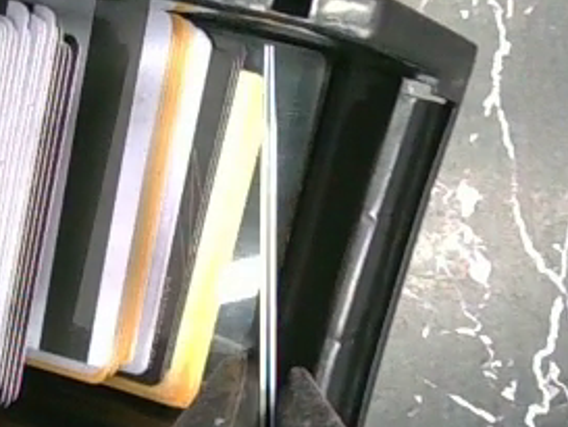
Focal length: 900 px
How far off is the surface at (x=338, y=23) from whoever took this picture?
Answer:
Depth: 6.3 inches.
Out of the surface at (x=298, y=21) and the surface at (x=371, y=282), which one is the farther away?
Answer:
Probably the surface at (x=371, y=282).
depth of the surface at (x=462, y=278)
Answer:
About 10.4 inches.
What depth does the camera see the surface at (x=548, y=109) at?
Answer:
Looks like 10.2 inches.
dist the surface at (x=338, y=23) to the surface at (x=298, y=21)?
Answer:
approx 0.3 inches
